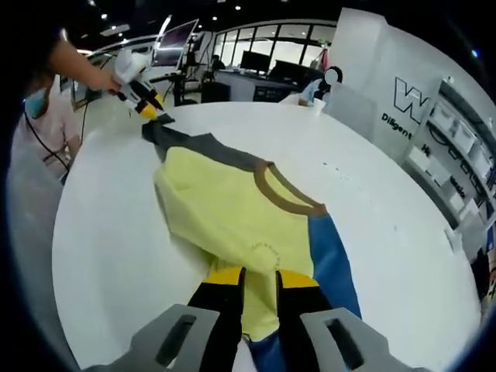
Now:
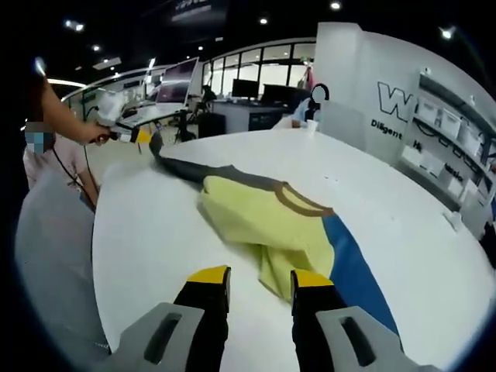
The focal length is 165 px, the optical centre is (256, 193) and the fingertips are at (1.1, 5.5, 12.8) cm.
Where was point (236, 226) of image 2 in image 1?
[184, 218]
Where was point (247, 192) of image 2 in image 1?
[218, 171]
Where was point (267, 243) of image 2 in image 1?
[223, 246]
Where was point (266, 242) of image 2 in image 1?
[222, 245]
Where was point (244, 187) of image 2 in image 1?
[216, 165]
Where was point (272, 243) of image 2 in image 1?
[230, 246]
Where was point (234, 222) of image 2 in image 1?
[182, 213]
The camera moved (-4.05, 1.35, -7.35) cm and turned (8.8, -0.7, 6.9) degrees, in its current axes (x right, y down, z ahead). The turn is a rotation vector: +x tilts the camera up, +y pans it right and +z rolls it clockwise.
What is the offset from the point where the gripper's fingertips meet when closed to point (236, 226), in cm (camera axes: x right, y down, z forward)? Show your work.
Match in image 1: (184, 218)
Lens distortion: too large to triangulate
Estimated depth ≈ 22.5 cm
Right of the camera = (x - centre x) * depth / focal length = (236 - 256) * 22.5 / 165 = -2.7 cm
Down from the camera = (y - centre y) * depth / focal length = (226 - 193) * 22.5 / 165 = 4.5 cm
From the fingertips = (right, down, depth) - fingertips = (-2.7, 4.5, 22.5) - (1.1, 5.5, 12.8) = (-3.8, -1.0, 9.7) cm
Is that point where the fingertips would close? no
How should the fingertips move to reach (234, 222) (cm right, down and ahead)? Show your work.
Match in image 1: (182, 213)
Lens distortion: too large to triangulate
Estimated depth ≈ 22.8 cm
Right of the camera = (x - centre x) * depth / focal length = (234 - 256) * 22.8 / 165 = -3.0 cm
Down from the camera = (y - centre y) * depth / focal length = (222 - 193) * 22.8 / 165 = 4.0 cm
From the fingertips = (right, down, depth) - fingertips = (-3.0, 4.0, 22.8) - (1.1, 5.5, 12.8) = (-4.1, -1.5, 10.0) cm
Is that point where the fingertips would close? no
